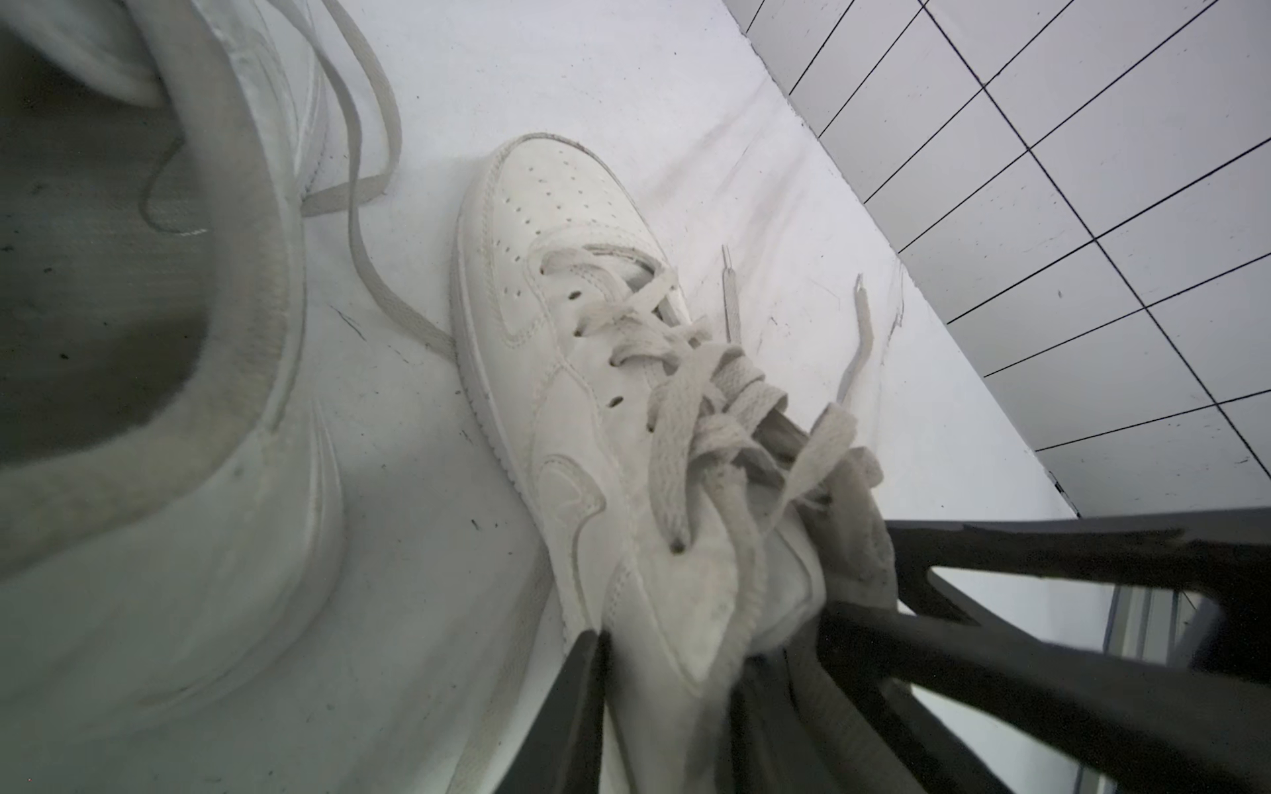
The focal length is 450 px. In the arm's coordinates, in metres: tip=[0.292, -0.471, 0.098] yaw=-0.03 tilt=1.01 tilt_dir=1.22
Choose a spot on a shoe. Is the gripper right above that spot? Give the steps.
Shoe: pixel (659, 464)
Spot straight below the gripper: (654, 649)
Error right in the picture ≈ -0.010 m
Error up in the picture ≈ 0.030 m
Picture right, in the arm's axes = (cos(yaw), sin(yaw)) = (cos(-0.03), sin(-0.03)) = (1.000, -0.030)
Picture up, in the arm's axes = (-sin(yaw), cos(yaw)) = (0.030, 1.000)
Move = error right * picture right + error up * picture up = -0.010 * (1.000, -0.030) + 0.030 * (0.030, 1.000) = (-0.009, 0.030) m
Goal = tip + move = (0.292, -0.471) + (-0.009, 0.030) = (0.283, -0.441) m
Distance to move = sqrt((-0.009)^2 + 0.030^2) = 0.031 m
Lined up (within 0.02 m)? 0.031 >= 0.02, so no
